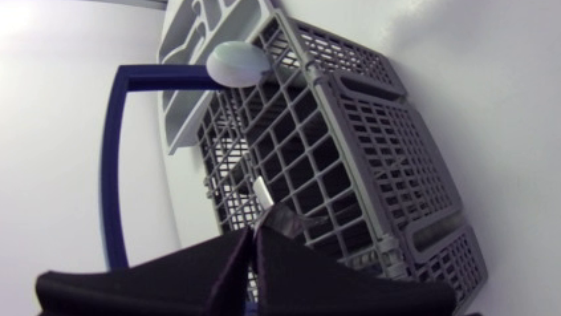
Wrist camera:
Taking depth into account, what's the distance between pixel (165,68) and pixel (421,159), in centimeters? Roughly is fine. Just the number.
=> 18
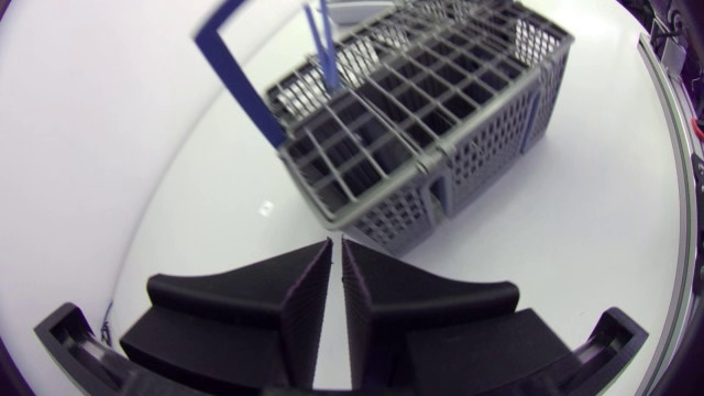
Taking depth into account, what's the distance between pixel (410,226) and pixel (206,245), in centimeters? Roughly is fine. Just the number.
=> 29
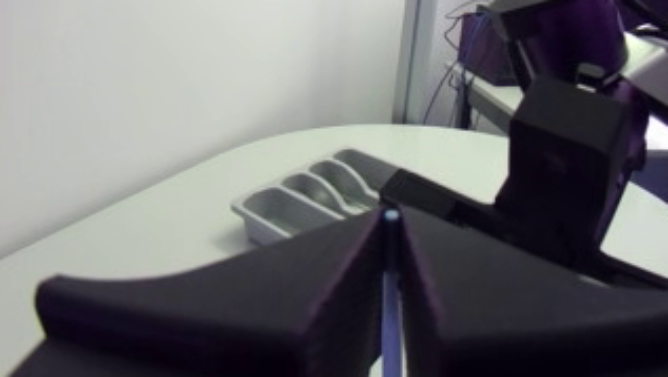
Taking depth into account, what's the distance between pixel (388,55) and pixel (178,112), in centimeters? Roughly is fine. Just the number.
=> 79
